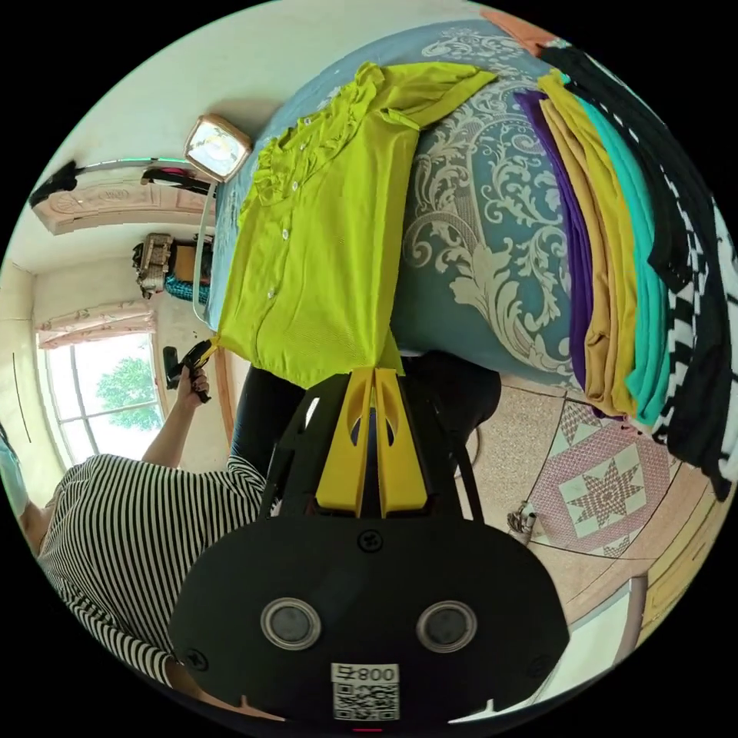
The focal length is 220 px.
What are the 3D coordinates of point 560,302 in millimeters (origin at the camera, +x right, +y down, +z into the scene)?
(171, -68, 146)

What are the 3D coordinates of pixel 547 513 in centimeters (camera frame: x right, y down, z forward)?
(70.5, 55.3, 59.2)

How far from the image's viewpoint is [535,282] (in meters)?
0.157

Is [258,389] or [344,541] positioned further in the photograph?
[258,389]

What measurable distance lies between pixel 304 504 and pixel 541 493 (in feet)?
3.174

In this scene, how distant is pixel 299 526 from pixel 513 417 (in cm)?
83.1

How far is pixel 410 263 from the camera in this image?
237 millimetres

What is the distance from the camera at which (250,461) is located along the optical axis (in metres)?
0.443

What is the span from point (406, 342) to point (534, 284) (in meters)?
0.161

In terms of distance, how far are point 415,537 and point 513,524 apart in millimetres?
1053

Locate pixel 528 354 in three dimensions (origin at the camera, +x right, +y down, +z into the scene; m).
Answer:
(0.154, -0.023, 0.181)

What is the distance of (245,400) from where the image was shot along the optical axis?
502mm

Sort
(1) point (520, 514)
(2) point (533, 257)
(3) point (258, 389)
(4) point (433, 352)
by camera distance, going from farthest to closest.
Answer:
(1) point (520, 514) → (3) point (258, 389) → (4) point (433, 352) → (2) point (533, 257)

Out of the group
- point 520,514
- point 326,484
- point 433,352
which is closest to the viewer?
point 326,484

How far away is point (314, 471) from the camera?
0.220 feet

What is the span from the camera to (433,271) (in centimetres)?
22.1

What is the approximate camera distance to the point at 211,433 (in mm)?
2902

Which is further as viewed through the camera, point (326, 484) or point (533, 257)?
point (533, 257)

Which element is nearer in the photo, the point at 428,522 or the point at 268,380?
the point at 428,522

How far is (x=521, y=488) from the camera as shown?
0.670 meters

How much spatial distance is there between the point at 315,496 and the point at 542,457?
2.893 feet

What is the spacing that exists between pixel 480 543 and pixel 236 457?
58.0 centimetres

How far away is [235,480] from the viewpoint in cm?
37.2
